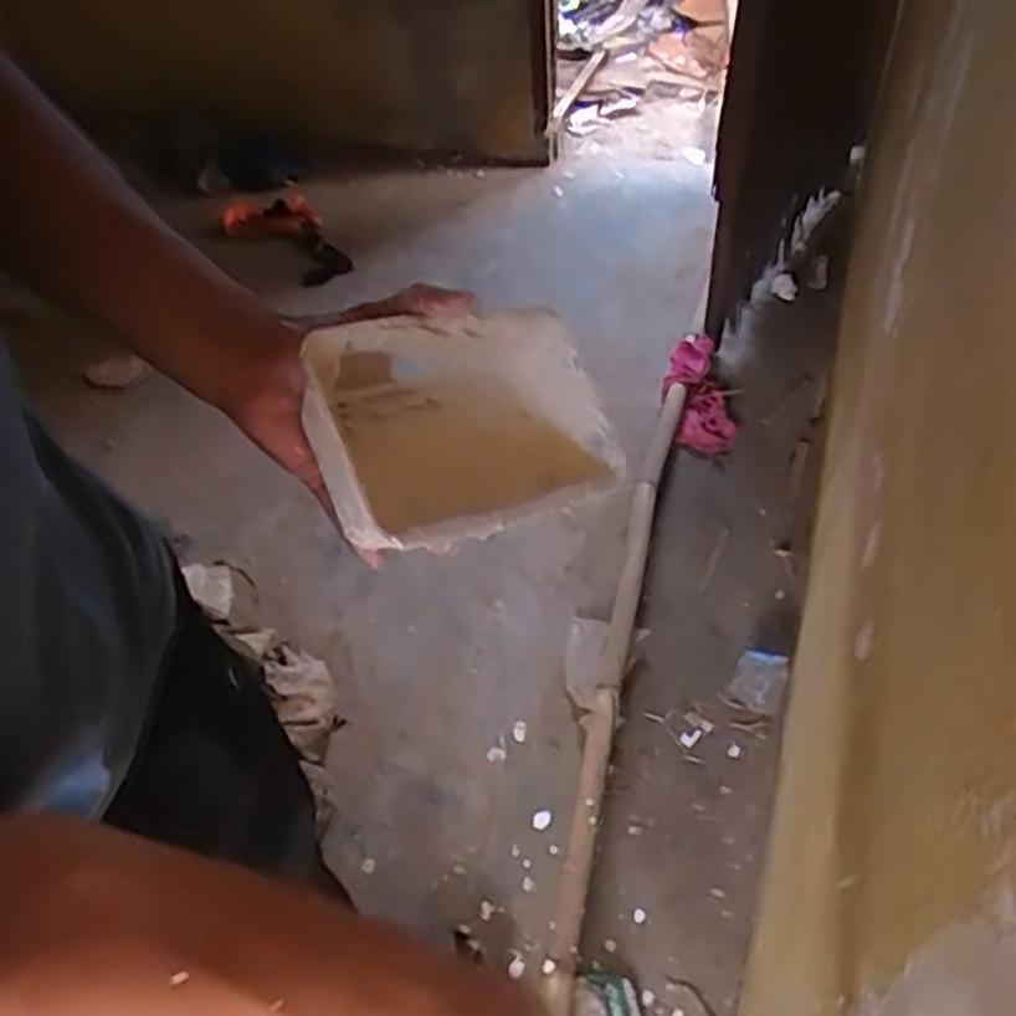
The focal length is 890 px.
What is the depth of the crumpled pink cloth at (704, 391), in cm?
182.1
